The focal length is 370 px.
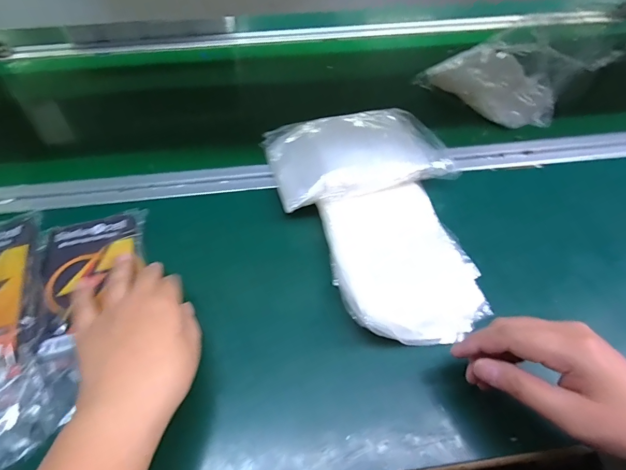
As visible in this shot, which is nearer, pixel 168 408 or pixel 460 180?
pixel 168 408

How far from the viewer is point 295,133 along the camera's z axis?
449 millimetres

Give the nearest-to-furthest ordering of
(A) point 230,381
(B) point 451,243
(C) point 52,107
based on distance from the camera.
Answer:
1. (A) point 230,381
2. (B) point 451,243
3. (C) point 52,107

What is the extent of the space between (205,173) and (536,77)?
1.610ft

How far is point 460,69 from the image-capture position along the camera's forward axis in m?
0.520

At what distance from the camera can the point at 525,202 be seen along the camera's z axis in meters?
0.430

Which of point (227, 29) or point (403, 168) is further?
point (227, 29)

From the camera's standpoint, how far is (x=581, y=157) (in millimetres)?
476

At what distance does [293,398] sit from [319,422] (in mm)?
31

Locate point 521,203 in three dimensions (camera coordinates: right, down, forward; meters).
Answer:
(0.240, -0.036, 0.428)

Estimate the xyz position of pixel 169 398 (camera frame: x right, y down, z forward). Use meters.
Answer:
(-0.095, 0.108, 0.249)

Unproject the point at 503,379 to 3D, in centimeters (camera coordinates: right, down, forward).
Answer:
(12.7, 9.7, 25.0)

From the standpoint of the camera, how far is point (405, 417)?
325mm

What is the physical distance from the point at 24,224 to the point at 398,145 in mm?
382

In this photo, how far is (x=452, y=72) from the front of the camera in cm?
52.8

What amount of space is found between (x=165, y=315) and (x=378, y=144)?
0.932 feet

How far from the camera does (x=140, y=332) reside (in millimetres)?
254

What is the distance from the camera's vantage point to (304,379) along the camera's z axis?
35.2 centimetres

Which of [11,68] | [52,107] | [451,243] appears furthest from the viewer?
[52,107]

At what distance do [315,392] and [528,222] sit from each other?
0.956 ft

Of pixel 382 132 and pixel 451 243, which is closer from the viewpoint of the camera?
pixel 451 243

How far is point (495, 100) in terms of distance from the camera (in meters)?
0.492

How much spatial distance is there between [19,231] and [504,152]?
548 millimetres
